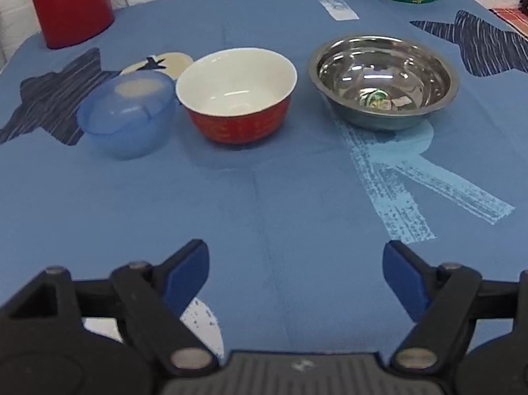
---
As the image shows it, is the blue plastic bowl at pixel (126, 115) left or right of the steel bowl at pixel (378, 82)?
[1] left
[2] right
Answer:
[1] left
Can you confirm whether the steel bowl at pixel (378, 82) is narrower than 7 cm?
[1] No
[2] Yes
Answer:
[1] No
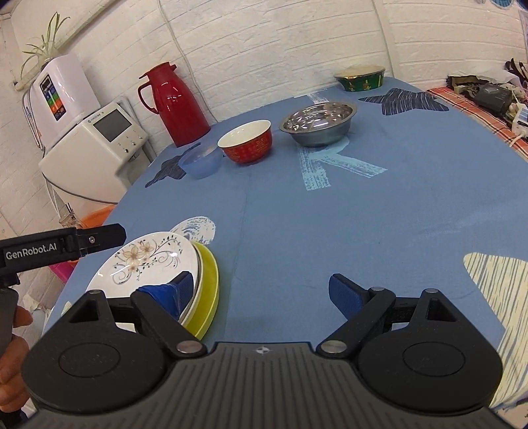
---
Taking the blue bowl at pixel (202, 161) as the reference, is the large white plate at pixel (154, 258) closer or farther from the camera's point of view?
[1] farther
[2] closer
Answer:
[2] closer
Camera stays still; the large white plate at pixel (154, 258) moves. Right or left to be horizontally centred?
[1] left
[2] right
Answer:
[2] right
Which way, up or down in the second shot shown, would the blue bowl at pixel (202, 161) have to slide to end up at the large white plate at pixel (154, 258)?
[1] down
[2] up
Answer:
[1] down
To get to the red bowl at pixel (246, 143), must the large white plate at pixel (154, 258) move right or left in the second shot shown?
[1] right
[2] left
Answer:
[1] right
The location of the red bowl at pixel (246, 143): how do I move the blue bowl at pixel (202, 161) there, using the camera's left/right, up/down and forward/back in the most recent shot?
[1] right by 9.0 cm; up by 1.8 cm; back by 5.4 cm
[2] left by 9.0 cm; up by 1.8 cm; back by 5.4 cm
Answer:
[1] right by 9.0 cm; up by 1.8 cm; back by 5.4 cm
